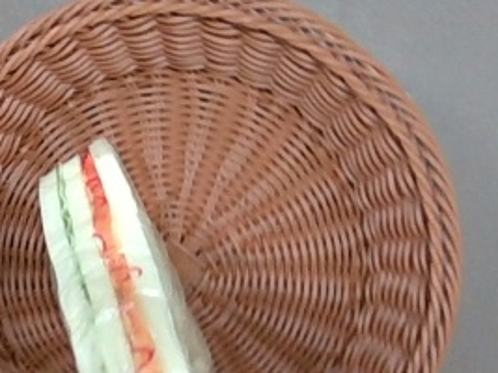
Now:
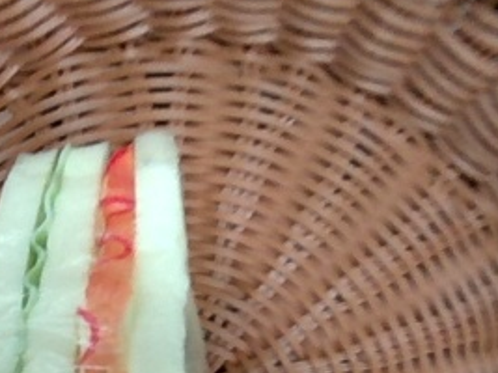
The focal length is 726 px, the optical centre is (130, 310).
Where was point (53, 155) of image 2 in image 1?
[55, 172]
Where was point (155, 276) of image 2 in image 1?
[120, 206]
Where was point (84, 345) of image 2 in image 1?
[101, 247]
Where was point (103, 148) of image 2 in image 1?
[77, 158]
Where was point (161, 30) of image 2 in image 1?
[80, 87]
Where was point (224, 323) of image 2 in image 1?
[176, 216]
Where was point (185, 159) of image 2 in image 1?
[120, 143]
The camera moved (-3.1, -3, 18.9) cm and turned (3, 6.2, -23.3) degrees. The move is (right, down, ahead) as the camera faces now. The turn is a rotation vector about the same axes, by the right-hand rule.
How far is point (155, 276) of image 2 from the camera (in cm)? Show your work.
In image 1: (120, 206)
Lens distortion: small
With the camera's turn undone = (120, 206) rotated by (-3, -6.2, 23.3) degrees = (78, 232)
Shift in x = 78 - 155 = -77 px
Pixels from centre = 78 - 130 = -52 px
Depth = (focal length * move right - pixels from centre * move ahead) / shift = (726 * (-3.1) - (-52) * 18.9) / (-77) = (-2250.6 - (-982.8)) / (-77) = -1267.8 / (-77) = 16.5 cm
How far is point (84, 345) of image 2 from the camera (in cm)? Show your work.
In image 1: (101, 247)
Lens distortion: small
With the camera's turn undone = (101, 247) rotated by (-3, -6.2, 23.3) degrees = (44, 262)
Shift in y = 262 - 345 = -83 px
Pixels from centre = 262 - 310 = -48 px
Depth = (focal length * move down - pixels from centre * move ahead) / shift = (726 * (-3) - (-48) * 18.9) / (-83) = (-2178 - (-907.2)) / (-83) = -1270.8 / (-83) = 15.3 cm
